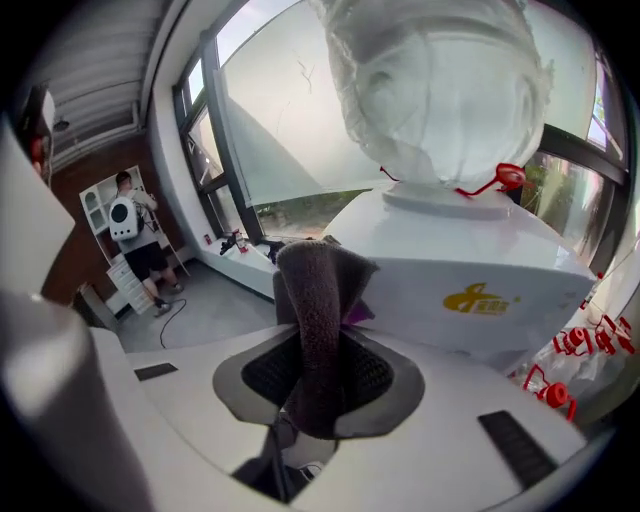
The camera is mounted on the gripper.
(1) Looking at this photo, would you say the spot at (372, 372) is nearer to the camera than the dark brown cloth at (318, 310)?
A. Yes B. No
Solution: A. Yes
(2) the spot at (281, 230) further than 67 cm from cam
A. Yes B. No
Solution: A. Yes
